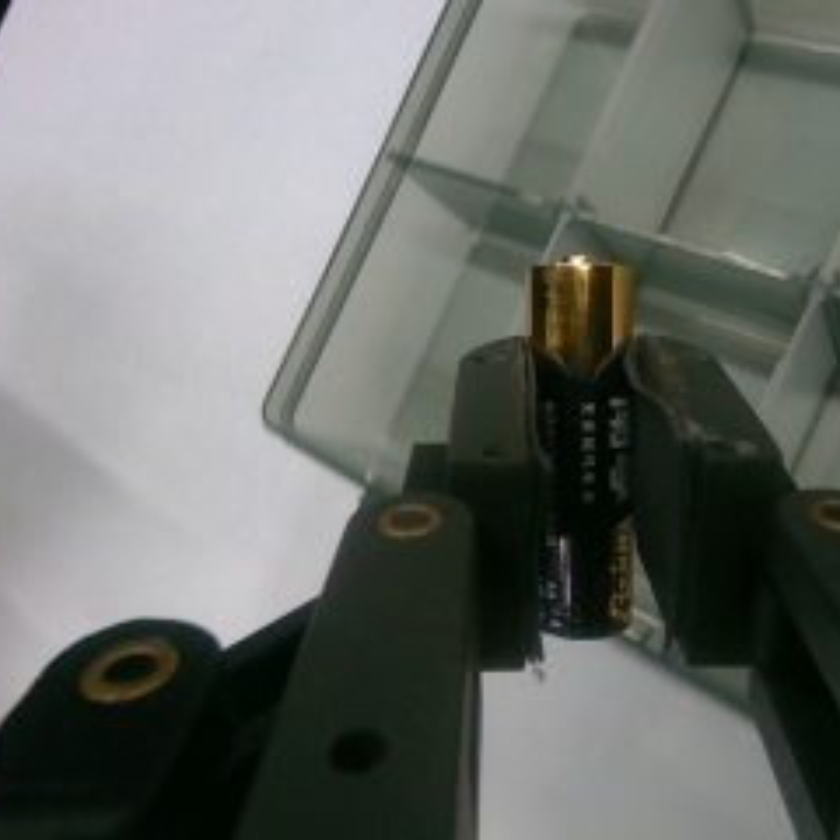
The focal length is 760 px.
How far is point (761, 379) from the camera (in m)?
0.156
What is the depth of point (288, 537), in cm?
20.3
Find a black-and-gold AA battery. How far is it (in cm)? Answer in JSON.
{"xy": [579, 288], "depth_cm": 8.7}
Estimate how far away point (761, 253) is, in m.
0.161
